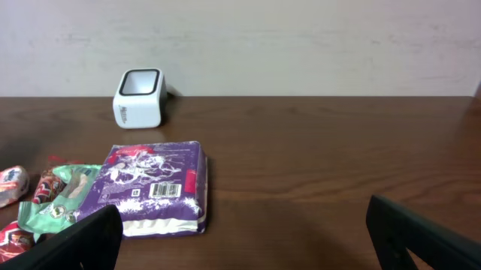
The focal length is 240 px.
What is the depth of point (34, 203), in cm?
25.5
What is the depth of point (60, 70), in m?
0.595
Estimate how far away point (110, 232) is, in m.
0.088
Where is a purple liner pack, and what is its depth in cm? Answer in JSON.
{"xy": [151, 181], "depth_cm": 26.4}
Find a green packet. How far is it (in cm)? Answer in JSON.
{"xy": [46, 217], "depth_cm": 24.8}
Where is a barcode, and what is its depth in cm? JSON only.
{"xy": [164, 190], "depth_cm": 25.5}
